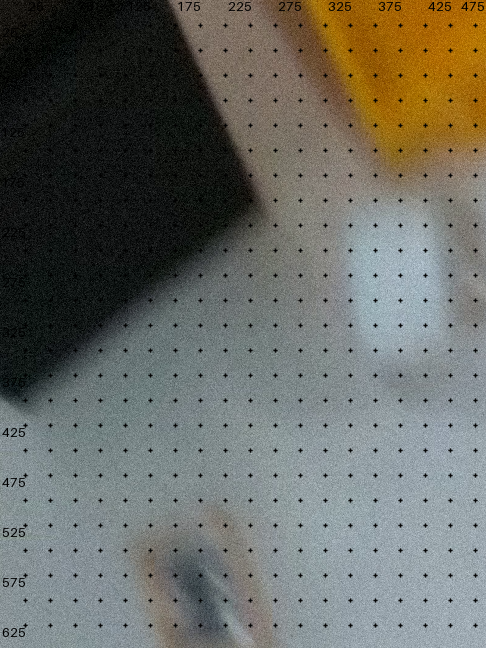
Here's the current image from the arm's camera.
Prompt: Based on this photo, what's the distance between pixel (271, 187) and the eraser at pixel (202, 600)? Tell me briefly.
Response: Best guess: 9.4 cm.

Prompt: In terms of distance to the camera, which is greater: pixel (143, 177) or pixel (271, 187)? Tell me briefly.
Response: Pixel (271, 187) is farther.

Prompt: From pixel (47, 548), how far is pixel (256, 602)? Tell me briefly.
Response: I get 5.0 cm.

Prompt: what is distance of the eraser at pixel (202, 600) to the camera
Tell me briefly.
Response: The camera is 31.5 cm from the eraser at pixel (202, 600).

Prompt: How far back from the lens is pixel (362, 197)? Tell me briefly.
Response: 33.2 cm.

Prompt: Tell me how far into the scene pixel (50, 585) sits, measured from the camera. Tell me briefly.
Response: About 32.5 cm.

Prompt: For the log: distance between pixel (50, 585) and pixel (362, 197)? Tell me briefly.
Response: I'd say 11.0 cm.

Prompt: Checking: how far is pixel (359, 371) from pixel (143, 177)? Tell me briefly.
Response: Roughly 6.9 cm.

